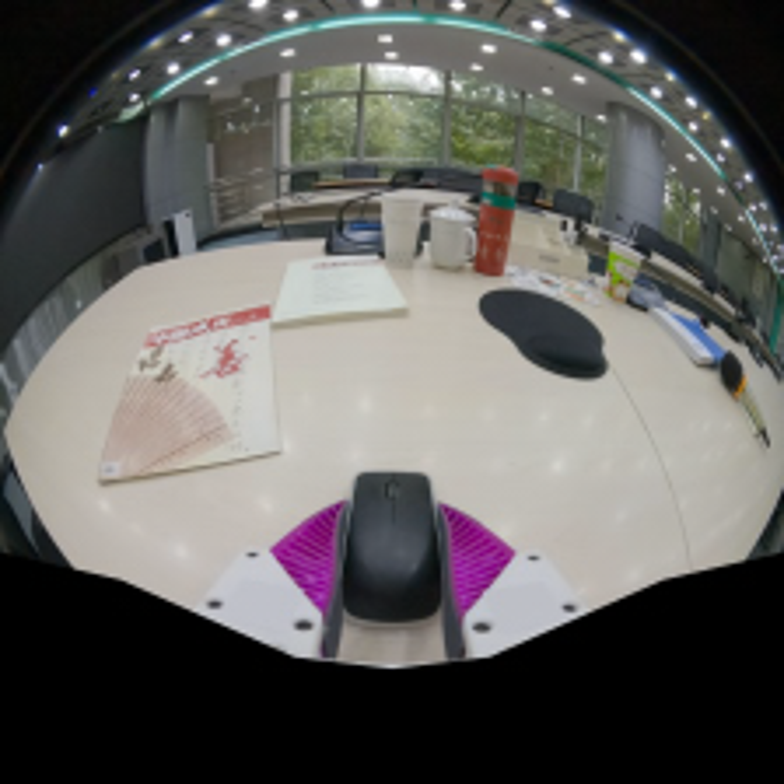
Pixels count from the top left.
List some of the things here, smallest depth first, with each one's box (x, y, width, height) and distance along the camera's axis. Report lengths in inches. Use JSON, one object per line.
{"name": "white paper booklet", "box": [98, 304, 182, 179], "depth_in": 10.9}
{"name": "black mouse pad", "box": [480, 290, 129, 88], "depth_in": 14.3}
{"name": "white paper booklet", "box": [273, 256, 133, 70], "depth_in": 17.9}
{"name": "red tumbler", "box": [476, 168, 42, 108], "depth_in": 18.9}
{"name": "white cup", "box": [382, 196, 42, 70], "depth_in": 19.0}
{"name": "white cup", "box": [430, 206, 46, 64], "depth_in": 19.8}
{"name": "white paper booklet", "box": [508, 266, 94, 42], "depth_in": 21.5}

